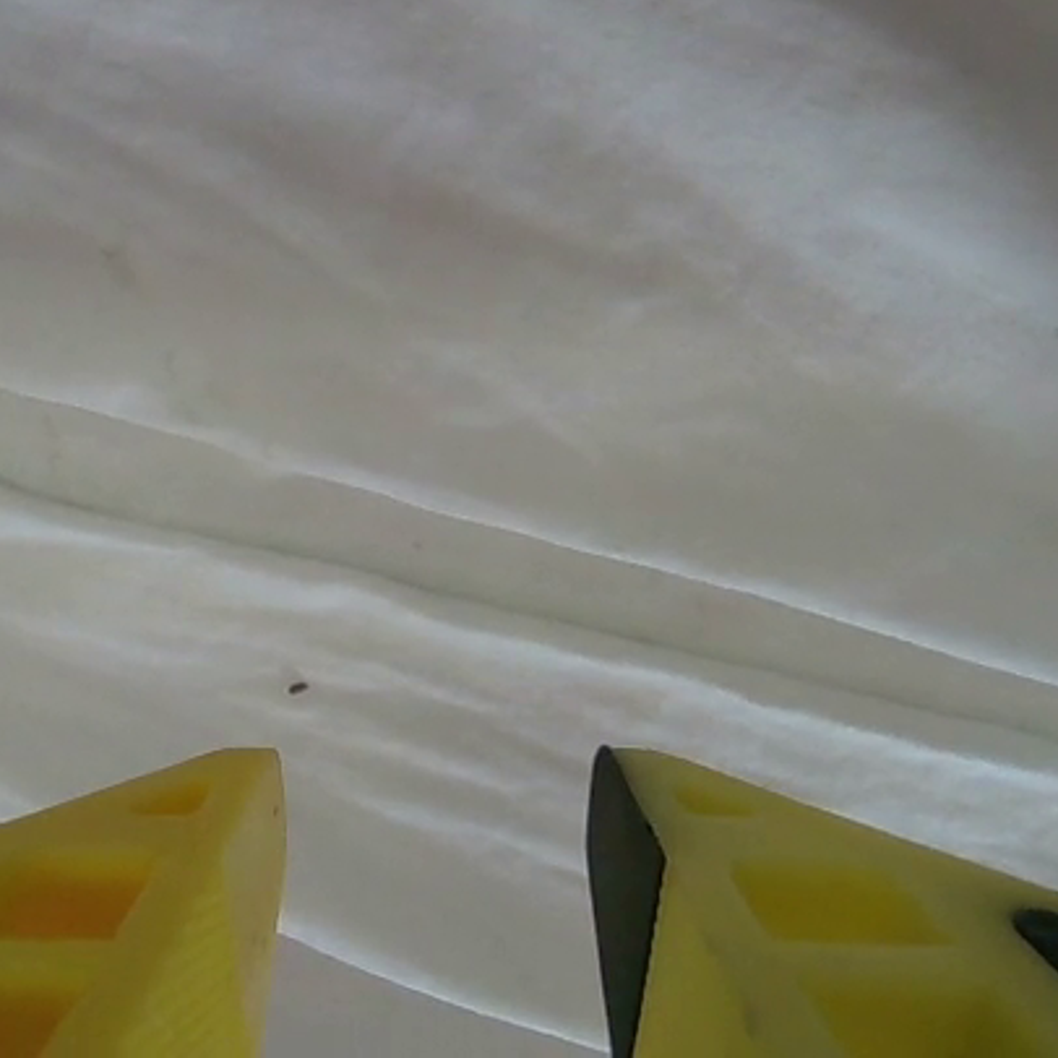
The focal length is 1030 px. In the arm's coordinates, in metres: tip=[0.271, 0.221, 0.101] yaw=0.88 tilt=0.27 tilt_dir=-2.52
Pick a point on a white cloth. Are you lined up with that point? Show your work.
White cloth: pixel (545, 282)
Where the gripper would land: (576, 442)
Error right in the image ≈ -0.006 m
Error up in the image ≈ 0.026 m
Image right, in the arm's axes = (cos(yaw), sin(yaw)) = (cos(0.88), sin(0.88)) = (0.637, 0.771)
Image up, in the arm's axes = (-sin(yaw), cos(yaw)) = (-0.771, 0.637)
Move = error right · image right + error up · image up = -0.006 · (0.637, 0.771) + 0.026 · (-0.771, 0.637) = (-0.024, 0.012) m
Goal = tip + move = (0.271, 0.221) + (-0.024, 0.012) = (0.247, 0.233) m
Distance to move = √((-0.024)² + 0.012²) = 0.027 m
Lined up (within 0.02 m)? 0.027 ≥ 0.02, so no
